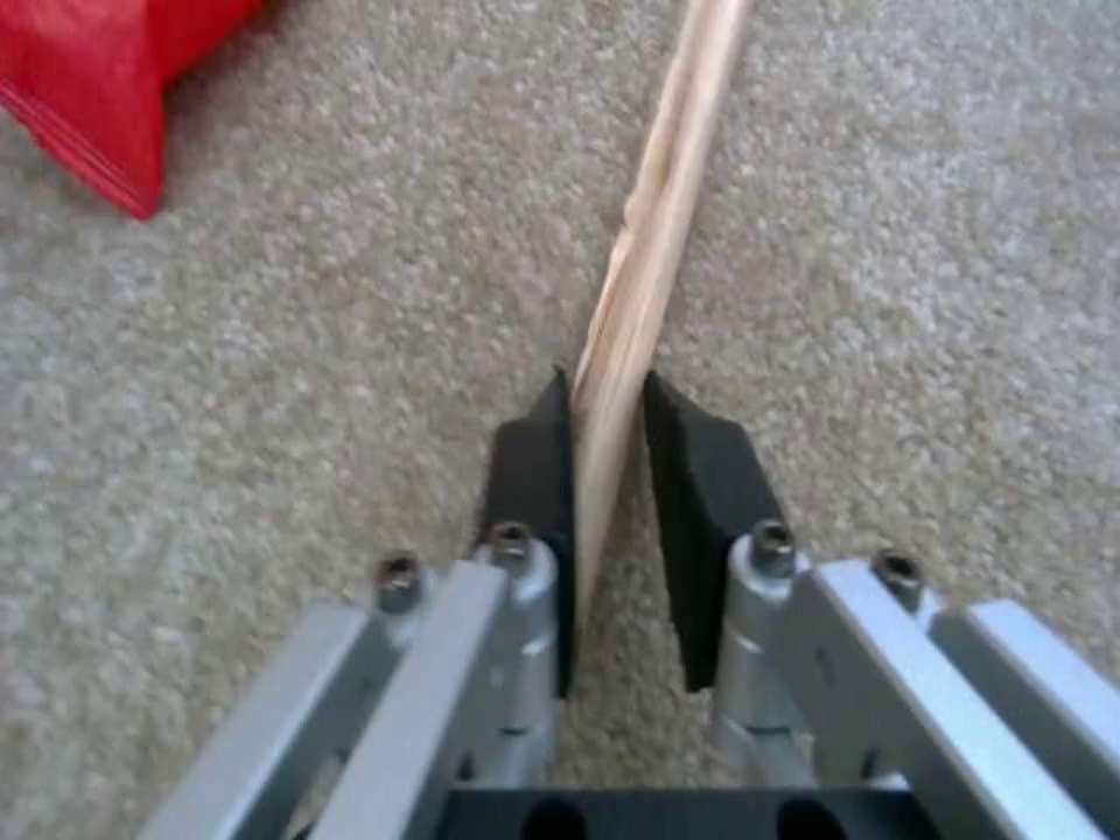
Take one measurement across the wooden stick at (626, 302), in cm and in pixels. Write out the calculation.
Real span ≈ 1.5 cm
Edge pixels: (601, 296), (663, 313)
Span in pixels = √((663 - 601)² + (313 - 296)²) = 64 px
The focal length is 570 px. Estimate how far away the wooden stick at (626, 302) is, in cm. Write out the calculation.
Distance = focal length × real span / span in pixels = 570 × 1.5 / 64 = 13.4 cm
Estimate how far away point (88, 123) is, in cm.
12.6
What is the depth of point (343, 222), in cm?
14.0
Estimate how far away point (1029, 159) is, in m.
0.16
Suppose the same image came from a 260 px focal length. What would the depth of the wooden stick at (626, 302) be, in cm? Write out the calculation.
Distance = focal length × real span / span in pixels = 260 × 1.5 / 64 = 6.1 cm
